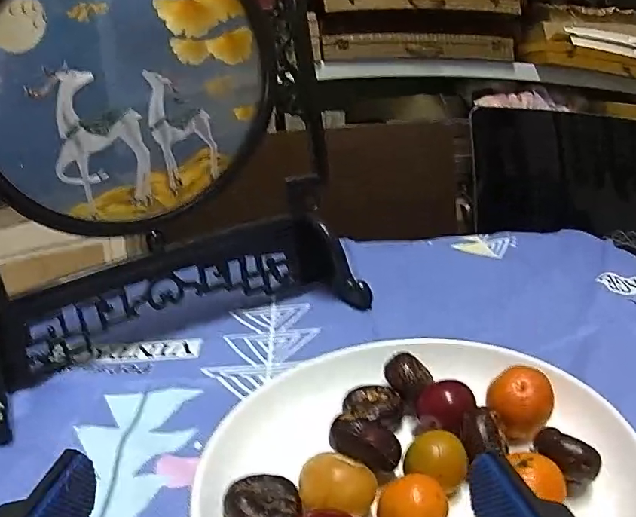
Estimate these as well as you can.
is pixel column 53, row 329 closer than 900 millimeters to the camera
yep
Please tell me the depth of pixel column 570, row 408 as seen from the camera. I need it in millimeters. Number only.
259
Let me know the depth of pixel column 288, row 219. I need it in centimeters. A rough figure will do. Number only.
50
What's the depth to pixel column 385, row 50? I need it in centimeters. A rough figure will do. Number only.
110
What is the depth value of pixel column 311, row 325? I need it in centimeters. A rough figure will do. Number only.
45
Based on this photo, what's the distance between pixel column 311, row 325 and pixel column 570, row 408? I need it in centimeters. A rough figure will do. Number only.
26
